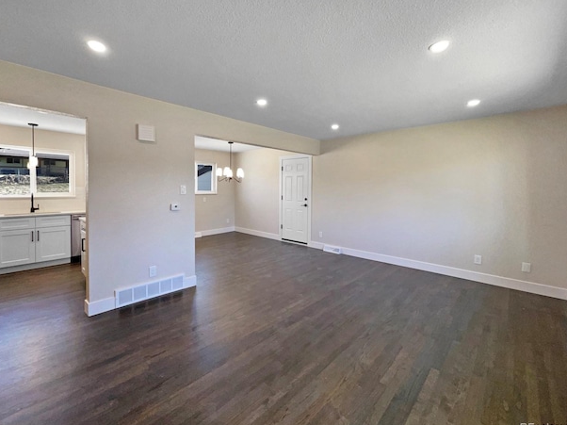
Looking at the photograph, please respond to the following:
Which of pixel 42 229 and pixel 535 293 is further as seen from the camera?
pixel 42 229

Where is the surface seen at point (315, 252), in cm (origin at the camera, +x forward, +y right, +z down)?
(569, 70, 88)

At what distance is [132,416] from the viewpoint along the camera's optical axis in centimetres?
155

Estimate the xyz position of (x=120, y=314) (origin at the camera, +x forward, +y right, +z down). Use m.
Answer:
(2.80, -1.83, 1.13)

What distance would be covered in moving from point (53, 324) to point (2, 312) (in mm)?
794

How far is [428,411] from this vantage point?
164 cm

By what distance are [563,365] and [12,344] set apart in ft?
15.3

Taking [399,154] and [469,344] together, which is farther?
[399,154]

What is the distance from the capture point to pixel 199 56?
6.76 feet

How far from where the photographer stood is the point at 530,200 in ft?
11.5

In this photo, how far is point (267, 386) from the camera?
5.92ft

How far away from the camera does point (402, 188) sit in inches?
184

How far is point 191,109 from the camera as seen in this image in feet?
11.1

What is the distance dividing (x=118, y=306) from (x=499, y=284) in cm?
521

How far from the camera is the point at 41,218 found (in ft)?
13.7

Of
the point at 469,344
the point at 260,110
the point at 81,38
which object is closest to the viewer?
the point at 81,38

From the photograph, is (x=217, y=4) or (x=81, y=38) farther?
(x=81, y=38)

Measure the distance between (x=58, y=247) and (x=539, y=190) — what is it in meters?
7.50

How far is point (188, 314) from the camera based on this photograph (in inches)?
111

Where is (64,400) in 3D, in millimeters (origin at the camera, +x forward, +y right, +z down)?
(1648, -1442, 1230)

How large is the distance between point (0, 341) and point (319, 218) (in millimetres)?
5151

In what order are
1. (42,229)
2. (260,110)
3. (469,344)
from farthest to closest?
1. (42,229)
2. (260,110)
3. (469,344)

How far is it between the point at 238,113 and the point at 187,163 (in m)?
1.04
